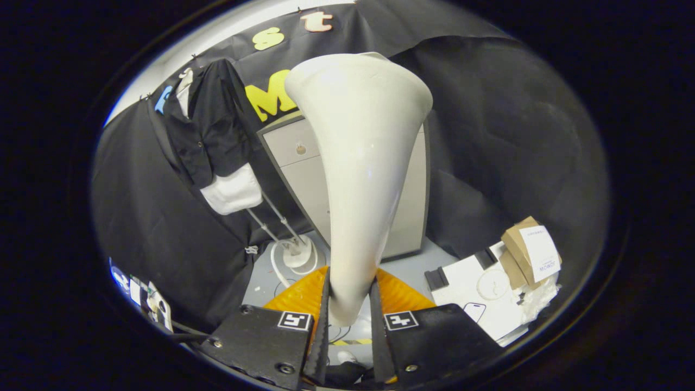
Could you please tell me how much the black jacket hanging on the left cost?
I'm sorry, but the photo doesn't show what the jacket cost.
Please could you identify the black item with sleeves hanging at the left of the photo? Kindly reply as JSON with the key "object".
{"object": "jacket"}
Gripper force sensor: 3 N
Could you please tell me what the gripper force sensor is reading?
The gripper force sensor is reading 3 N.
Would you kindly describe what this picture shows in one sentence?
A fisheye view shows a gripper with orange and black fingers holding a glossy white, flared, vase-like object, with a grey cabinet, a hanging dark garment, some boxes and black drapes with yellow letters behind it.
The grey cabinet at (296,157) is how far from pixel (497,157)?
26.7 inches
